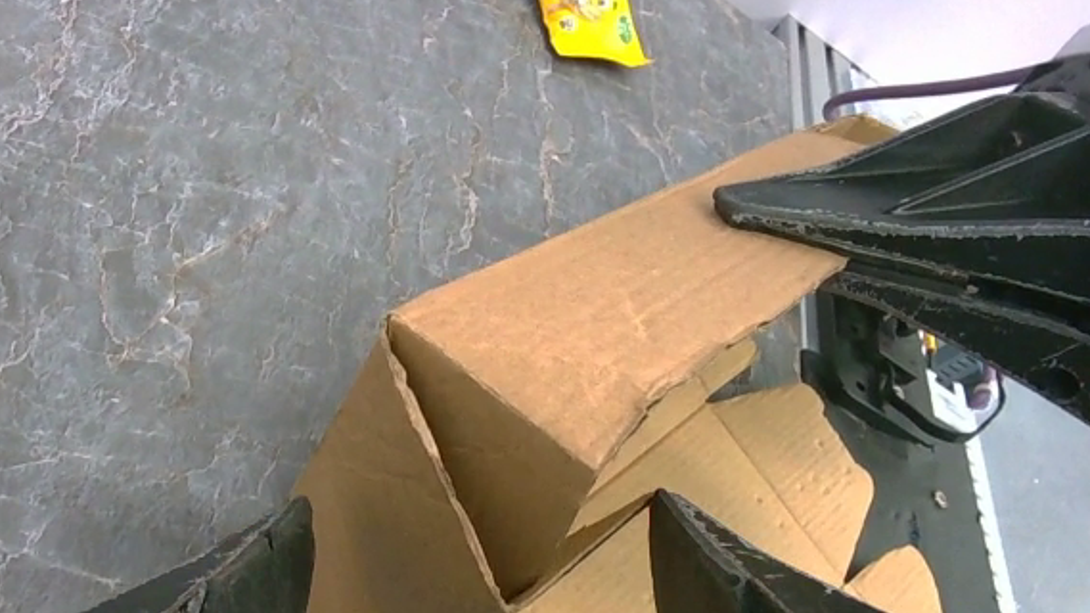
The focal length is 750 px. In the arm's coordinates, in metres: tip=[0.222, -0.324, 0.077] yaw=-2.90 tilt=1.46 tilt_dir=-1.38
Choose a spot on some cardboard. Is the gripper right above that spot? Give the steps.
Cardboard: pixel (506, 393)
Spot straight below the gripper: (478, 517)
Gap right in the picture ≈ -0.012 m, ignoring height (the point only appears right of the landing spot because of the viewpoint)
Gap up in the picture ≈ 0.002 m
Picture right, in the arm's axes = (cos(yaw), sin(yaw)) = (cos(-2.90), sin(-2.90)) = (-0.971, -0.239)
Picture up, in the arm's axes = (-sin(yaw), cos(yaw)) = (0.239, -0.971)
Move = gap right * picture right + gap up * picture up = -0.012 * (-0.971, -0.239) + 0.002 * (0.239, -0.971) = (0.012, 0.001) m
Goal = tip + move = (0.222, -0.324) + (0.012, 0.001) = (0.234, -0.323) m
Length of the move = sqrt(0.012^2 + 0.001^2) = 0.012 m
Lined up (within 0.02 m)? 0.012 < 0.02, so yes
